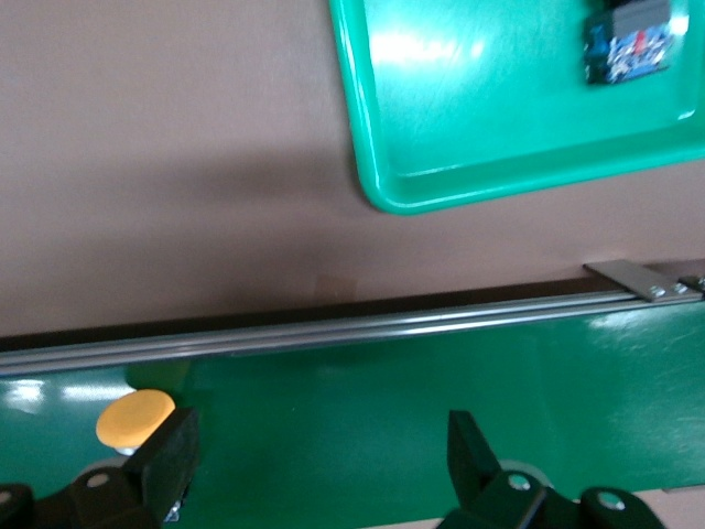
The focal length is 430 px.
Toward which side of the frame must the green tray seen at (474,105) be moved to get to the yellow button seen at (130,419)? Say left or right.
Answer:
left
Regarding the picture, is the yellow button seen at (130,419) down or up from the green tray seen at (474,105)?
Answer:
down
